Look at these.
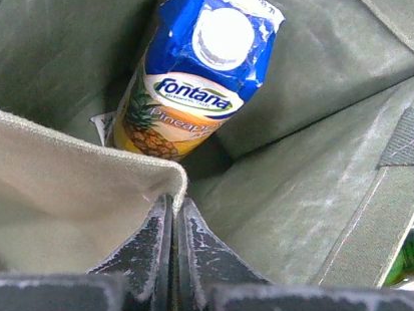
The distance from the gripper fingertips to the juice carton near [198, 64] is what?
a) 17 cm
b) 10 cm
b)

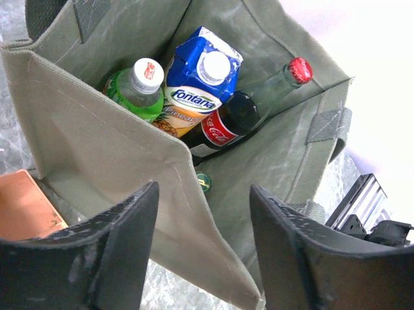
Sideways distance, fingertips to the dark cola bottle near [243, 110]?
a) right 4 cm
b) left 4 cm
a)

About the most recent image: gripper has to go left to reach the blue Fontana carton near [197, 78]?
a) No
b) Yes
b)

